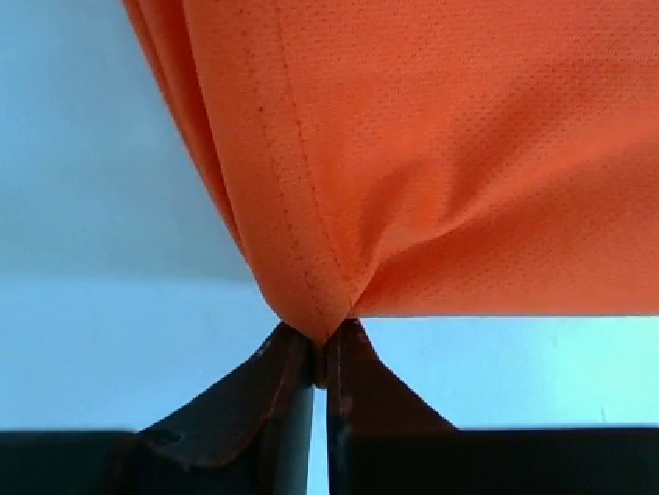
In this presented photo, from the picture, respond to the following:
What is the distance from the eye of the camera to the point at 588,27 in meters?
0.12

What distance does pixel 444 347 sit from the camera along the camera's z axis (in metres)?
0.18

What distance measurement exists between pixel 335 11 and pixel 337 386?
7.0 cm

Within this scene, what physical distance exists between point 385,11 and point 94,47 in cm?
5.9

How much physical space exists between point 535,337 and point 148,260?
11.1 centimetres

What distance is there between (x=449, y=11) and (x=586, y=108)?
36 mm

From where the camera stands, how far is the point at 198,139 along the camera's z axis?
129 mm

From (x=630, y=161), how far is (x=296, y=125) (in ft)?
0.25

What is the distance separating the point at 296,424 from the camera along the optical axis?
9.0cm

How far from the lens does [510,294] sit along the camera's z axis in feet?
0.49

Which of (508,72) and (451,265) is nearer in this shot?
(508,72)

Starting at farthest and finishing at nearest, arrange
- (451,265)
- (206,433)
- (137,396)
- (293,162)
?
(137,396) → (451,265) → (293,162) → (206,433)

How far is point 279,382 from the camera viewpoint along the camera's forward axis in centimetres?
9.7

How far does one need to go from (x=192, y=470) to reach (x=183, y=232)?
0.379 feet

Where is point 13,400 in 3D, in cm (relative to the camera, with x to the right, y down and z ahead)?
(-10.1, 4.9, 19.4)

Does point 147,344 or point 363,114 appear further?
point 147,344

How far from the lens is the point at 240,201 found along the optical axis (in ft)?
0.42

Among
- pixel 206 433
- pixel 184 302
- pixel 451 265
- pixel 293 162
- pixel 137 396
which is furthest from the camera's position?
pixel 137 396

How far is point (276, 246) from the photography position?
0.13m

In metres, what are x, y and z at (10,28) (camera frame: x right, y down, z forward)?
(-0.064, -0.044, 0.122)

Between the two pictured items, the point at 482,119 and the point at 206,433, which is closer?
the point at 206,433

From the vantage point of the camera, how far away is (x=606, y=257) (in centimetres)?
14.6

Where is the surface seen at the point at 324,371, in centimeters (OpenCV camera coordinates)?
(-0.1, 2.1, 10.2)
